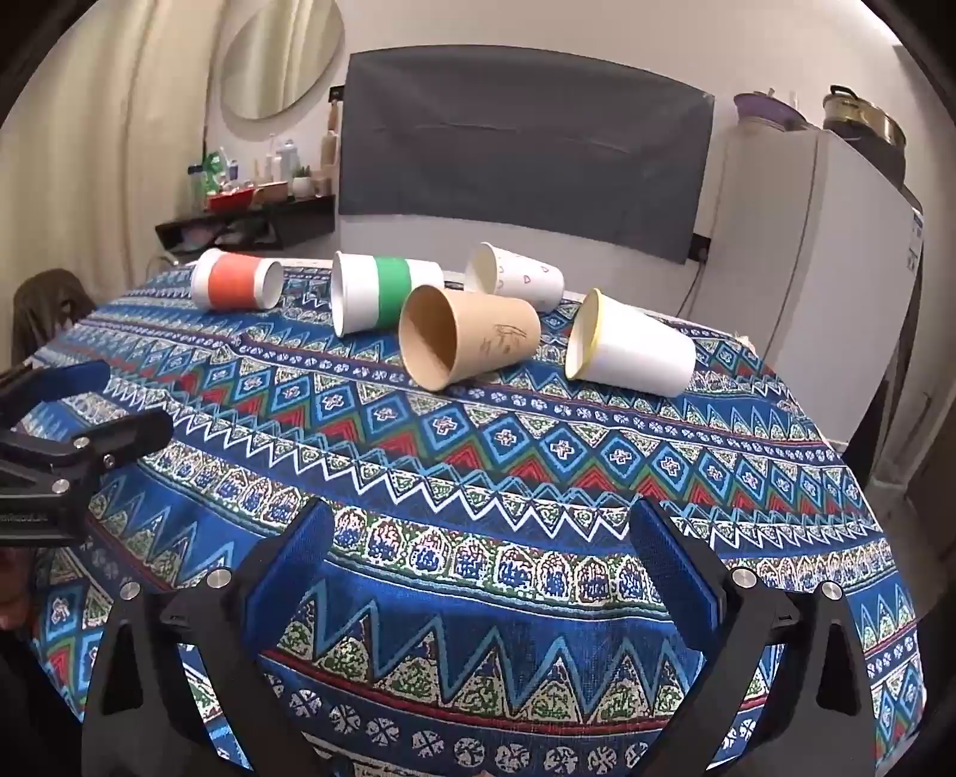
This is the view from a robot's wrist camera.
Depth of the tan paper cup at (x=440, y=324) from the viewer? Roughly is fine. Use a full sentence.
The tan paper cup at (x=440, y=324) has a depth from the camera of 27 cm.

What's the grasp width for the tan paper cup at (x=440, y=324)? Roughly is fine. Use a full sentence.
The span of the tan paper cup at (x=440, y=324) from edge to edge is 6 cm.

